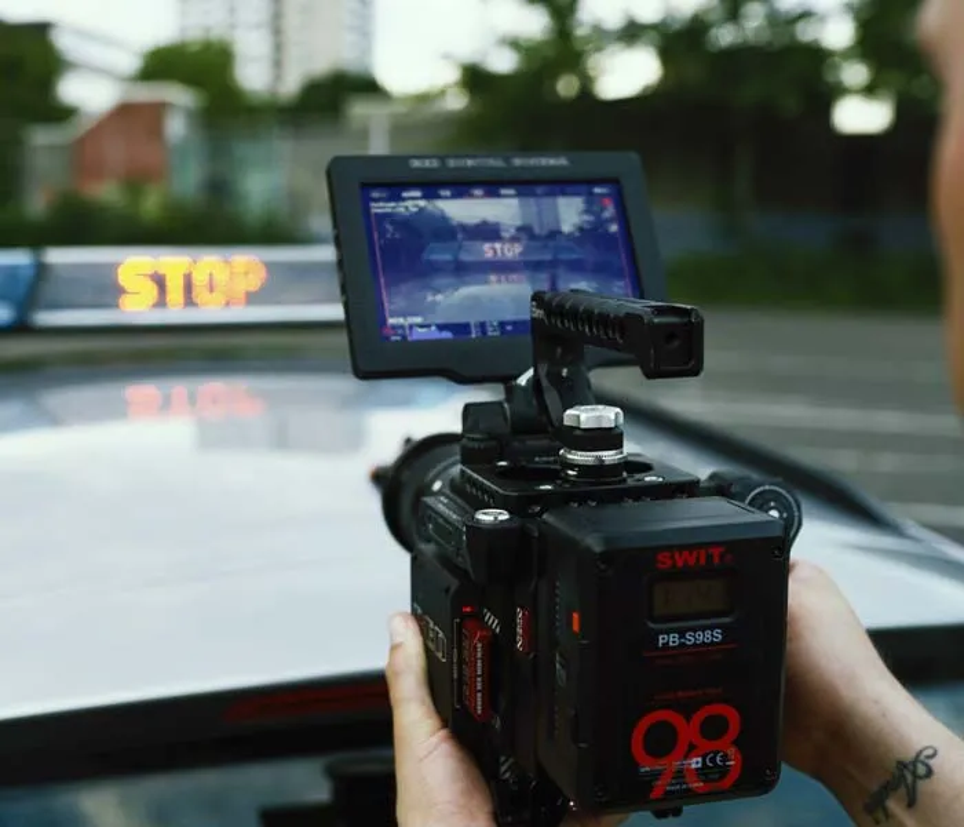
Operator: Could you tell me the width of the video camera @ (554, 501) in inches? Reply in plain English.
Robot: The physical width of the video camera @ (554, 501) comes out to 7.1 inches.
Operator: For a two-finger grasp, how wide is the monitor bezel @ (468, 174) in inches? Reply in plain English.
Robot: The true width of the monitor bezel @ (468, 174) is 6.8 inches.
Operator: Identify the one closer to the camera: the monitor screen @ (492, 254) or the camera top handle @ (609, 331). Reply in plain English.
Robot: Of the monitor screen @ (492, 254) and the camera top handle @ (609, 331), the camera is closer to the camera top handle.
Operator: Which one is more in the foreground, the video camera @ (554, 501) or the monitor bezel @ (468, 174)? Reply in plain English.
Robot: Out of the video camera @ (554, 501) and the monitor bezel @ (468, 174), closest to the camera is the video camera.
